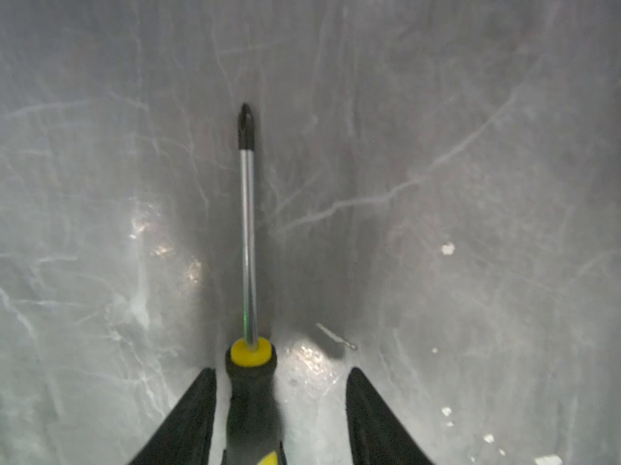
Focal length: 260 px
Judging by eye, the surface at <21, 286> is 0.079m from the camera.
The surface at <194, 308> lies at a distance from the surface at <355, 162> of about 0.073m.
From where the picture was taken, the surface at <194, 308> is about 0.089m away.
Straight-line distance, the surface at <306, 352> to the surface at <21, 286>: 0.102m.
Measured point to point, the surface at <39, 297> and the surface at <130, 43> are 0.084m apart.
